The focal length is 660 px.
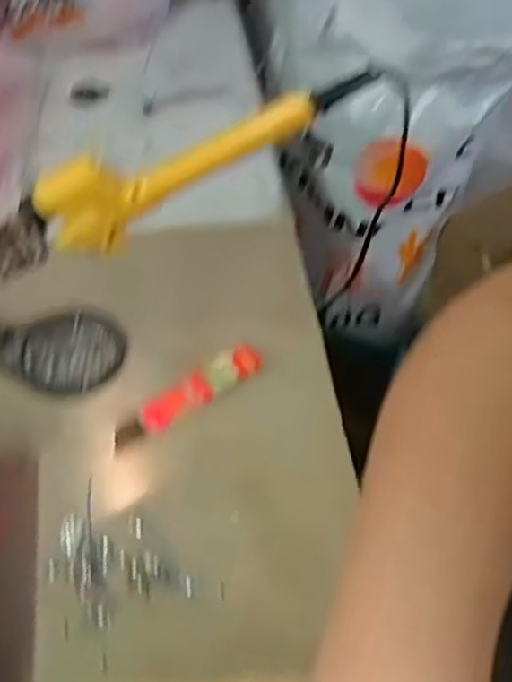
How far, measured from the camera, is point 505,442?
0.26 m

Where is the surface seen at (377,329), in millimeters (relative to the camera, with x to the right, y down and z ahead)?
(168, -16, 926)

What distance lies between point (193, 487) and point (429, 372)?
0.505 ft

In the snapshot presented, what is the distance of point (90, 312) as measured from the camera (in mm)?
441

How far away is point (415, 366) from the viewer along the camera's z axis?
11.15 inches

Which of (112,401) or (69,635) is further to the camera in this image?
(112,401)

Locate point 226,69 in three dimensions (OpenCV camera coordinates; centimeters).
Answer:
(-2.8, -25.5, 61.9)

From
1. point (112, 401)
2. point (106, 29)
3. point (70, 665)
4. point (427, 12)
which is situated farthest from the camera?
point (427, 12)

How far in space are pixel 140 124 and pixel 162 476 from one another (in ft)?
1.22

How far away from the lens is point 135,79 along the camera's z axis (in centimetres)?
61.5

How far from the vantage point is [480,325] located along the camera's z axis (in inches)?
10.69

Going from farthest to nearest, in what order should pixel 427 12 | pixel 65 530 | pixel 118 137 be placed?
pixel 427 12 > pixel 118 137 > pixel 65 530

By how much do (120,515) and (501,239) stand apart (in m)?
0.72

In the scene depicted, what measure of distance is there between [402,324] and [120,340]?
0.57 metres

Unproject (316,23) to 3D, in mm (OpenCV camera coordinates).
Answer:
(61, -325, 680)

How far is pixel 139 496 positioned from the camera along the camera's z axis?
0.36 metres

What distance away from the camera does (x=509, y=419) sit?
10.14 inches

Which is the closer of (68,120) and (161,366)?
(161,366)

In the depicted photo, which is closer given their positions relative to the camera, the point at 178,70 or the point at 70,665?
the point at 70,665

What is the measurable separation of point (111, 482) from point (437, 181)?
0.60 meters

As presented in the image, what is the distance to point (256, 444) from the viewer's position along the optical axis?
377 millimetres

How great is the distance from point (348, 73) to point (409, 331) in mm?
376

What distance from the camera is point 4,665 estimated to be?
304 millimetres
